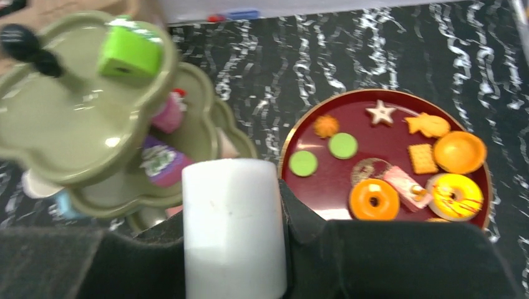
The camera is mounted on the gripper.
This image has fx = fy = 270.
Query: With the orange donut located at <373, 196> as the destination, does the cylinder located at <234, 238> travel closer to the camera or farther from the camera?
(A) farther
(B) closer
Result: (A) farther
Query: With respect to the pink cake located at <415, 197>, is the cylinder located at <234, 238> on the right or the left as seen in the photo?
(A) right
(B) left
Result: (B) left
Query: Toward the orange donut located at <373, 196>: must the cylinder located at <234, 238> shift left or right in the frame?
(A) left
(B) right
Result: (B) right
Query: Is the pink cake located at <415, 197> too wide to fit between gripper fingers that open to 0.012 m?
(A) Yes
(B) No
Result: (A) Yes
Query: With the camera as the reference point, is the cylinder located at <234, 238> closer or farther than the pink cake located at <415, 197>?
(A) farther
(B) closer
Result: (B) closer
